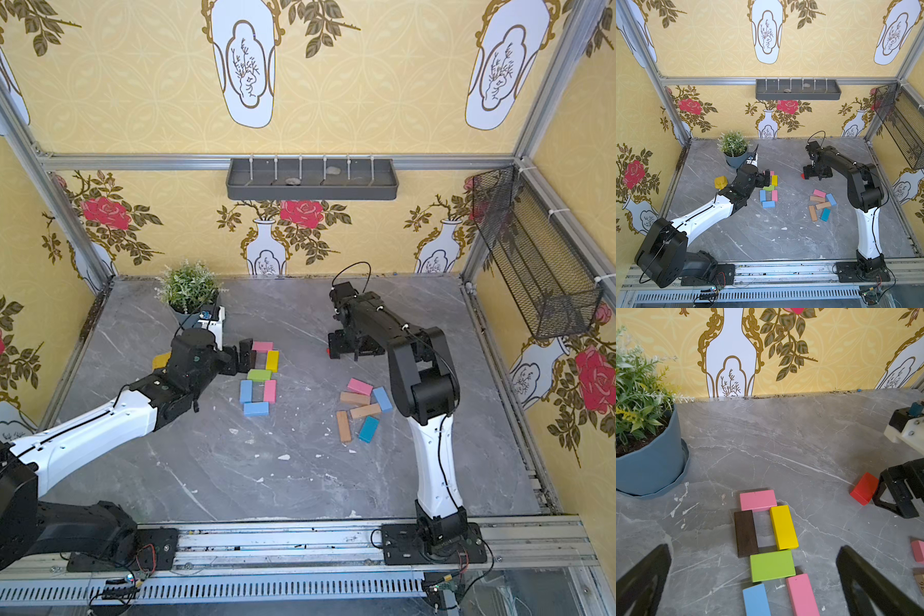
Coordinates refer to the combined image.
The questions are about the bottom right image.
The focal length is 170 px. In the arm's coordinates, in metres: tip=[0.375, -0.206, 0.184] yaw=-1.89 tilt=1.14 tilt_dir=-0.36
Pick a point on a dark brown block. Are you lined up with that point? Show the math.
Dark brown block: at (745, 533)
Spot straight below the gripper: (737, 582)
Error right in the picture ~ 0.009 m
Error up in the picture ~ 0.055 m
Picture right, in the arm's axes = (cos(yaw), sin(yaw)) = (cos(-1.89), sin(-1.89)) = (-0.314, -0.949)
Picture up, in the arm's axes = (-sin(yaw), cos(yaw)) = (0.949, -0.314)
Move = error right * picture right + error up * picture up = 0.009 * (-0.314, -0.949) + 0.055 * (0.949, -0.314) = (0.049, -0.026) m
Target = tip + move = (0.375, -0.206) + (0.049, -0.026) = (0.424, -0.232) m
Length of the move = sqrt(0.049**2 + (-0.026)**2) = 0.055 m
Lined up (within 0.02 m)? 0.055 >= 0.02, so no
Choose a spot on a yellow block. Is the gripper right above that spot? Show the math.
Yellow block: at (783, 527)
Spot straight below the gripper: (737, 582)
Error right in the picture ~ 0.067 m
Error up in the picture ~ 0.065 m
Picture right, in the arm's axes = (cos(yaw), sin(yaw)) = (cos(-1.89), sin(-1.89)) = (-0.314, -0.949)
Picture up, in the arm's axes = (-sin(yaw), cos(yaw)) = (0.949, -0.314)
Move = error right * picture right + error up * picture up = 0.067 * (-0.314, -0.949) + 0.065 * (0.949, -0.314) = (0.041, -0.084) m
Target = tip + move = (0.375, -0.206) + (0.041, -0.084) = (0.416, -0.290) m
Length of the move = sqrt(0.041**2 + (-0.084)**2) = 0.093 m
Lined up (within 0.02 m)? 0.093 >= 0.02, so no
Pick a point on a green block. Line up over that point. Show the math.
Green block: at (772, 565)
Spot straight below the gripper: (737, 582)
Error right in the picture ~ 0.046 m
Error up in the picture ~ 0.016 m
Picture right, in the arm's axes = (cos(yaw), sin(yaw)) = (cos(-1.89), sin(-1.89)) = (-0.314, -0.949)
Picture up, in the arm's axes = (-sin(yaw), cos(yaw)) = (0.949, -0.314)
Move = error right * picture right + error up * picture up = 0.046 * (-0.314, -0.949) + 0.016 * (0.949, -0.314) = (0.001, -0.049) m
Target = tip + move = (0.375, -0.206) + (0.001, -0.049) = (0.376, -0.255) m
Length of the move = sqrt(0.001**2 + (-0.049)**2) = 0.049 m
Lined up already (within 0.02 m)? 0.049 >= 0.02, so no
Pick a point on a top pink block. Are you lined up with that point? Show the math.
Top pink block: at (758, 499)
Spot straight below the gripper: (737, 582)
Error right in the picture ~ 0.029 m
Error up in the picture ~ 0.106 m
Picture right, in the arm's axes = (cos(yaw), sin(yaw)) = (cos(-1.89), sin(-1.89)) = (-0.314, -0.949)
Picture up, in the arm's axes = (-sin(yaw), cos(yaw)) = (0.949, -0.314)
Move = error right * picture right + error up * picture up = 0.029 * (-0.314, -0.949) + 0.106 * (0.949, -0.314) = (0.091, -0.061) m
Target = tip + move = (0.375, -0.206) + (0.091, -0.061) = (0.466, -0.267) m
Length of the move = sqrt(0.091**2 + (-0.061)**2) = 0.110 m
Lined up (within 0.02 m)? 0.110 >= 0.02, so no
